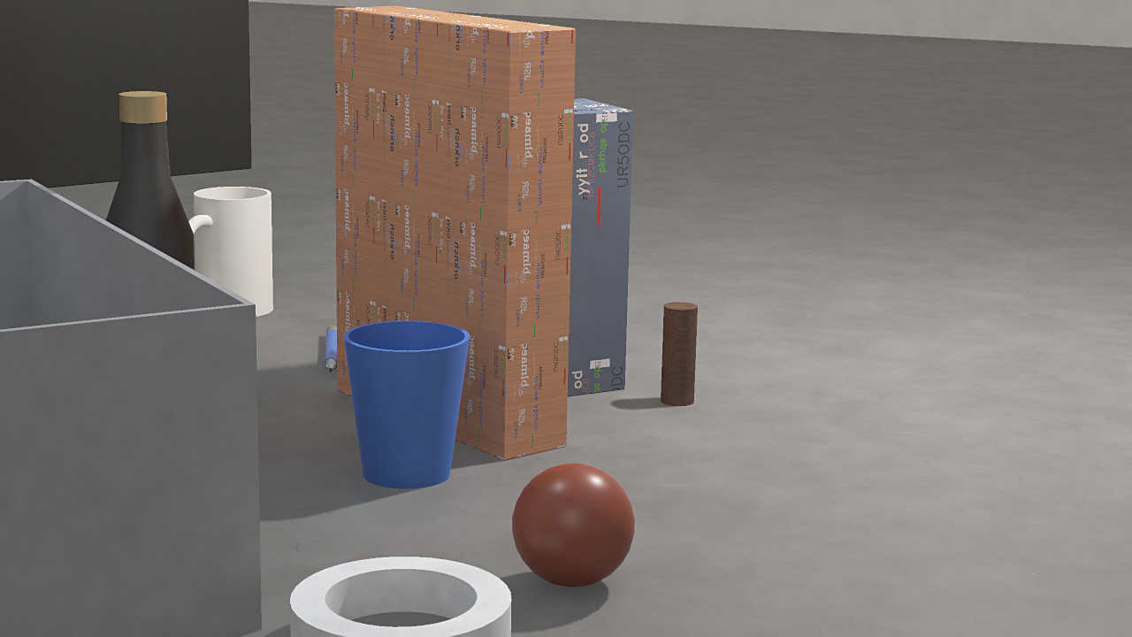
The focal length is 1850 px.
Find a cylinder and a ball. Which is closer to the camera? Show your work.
Cylinder: at (678, 354), depth ~ 133.9 cm
Ball: at (573, 525), depth ~ 97.1 cm
Depths: 97.1 < 133.9
Closer: ball
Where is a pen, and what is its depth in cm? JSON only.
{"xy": [331, 348], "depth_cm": 144.8}
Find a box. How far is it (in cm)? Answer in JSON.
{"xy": [461, 203], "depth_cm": 121.4}
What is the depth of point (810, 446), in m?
1.261
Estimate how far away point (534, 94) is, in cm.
117.1
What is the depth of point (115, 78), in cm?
169.6
